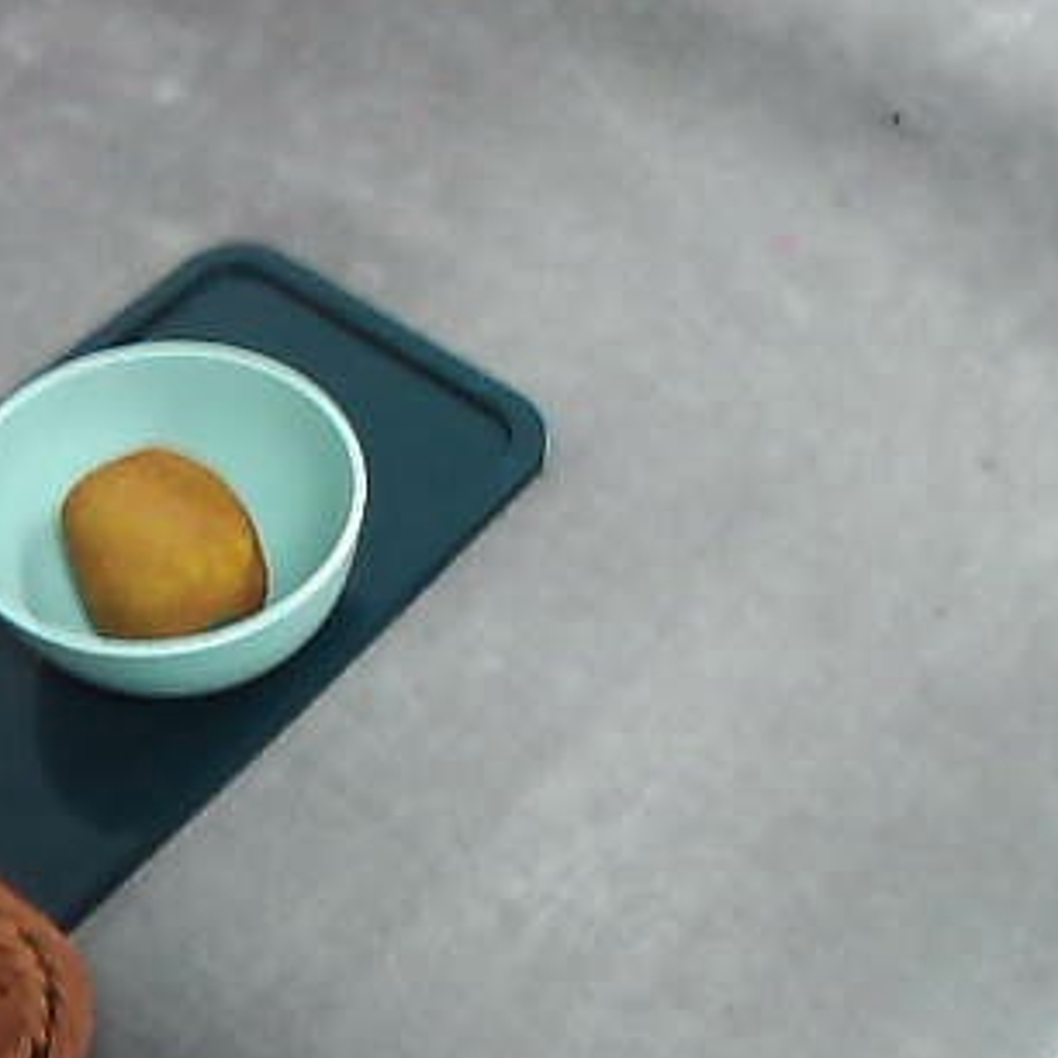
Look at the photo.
Which way, right or left, is the correct direction to pan the camera to centre the golden oval fruit?
(1) right
(2) left
(2) left
Moving sideways at a steady speed, the bowl near x=8, y=579 would exit the picture slowest by heading which way, left or right?
(1) right
(2) left
(1) right
Would a negative result for the width of the golden oval fruit minus the width of the bowl near x=8, y=579 indicate a calculation mistake?
(1) no
(2) yes
(1) no
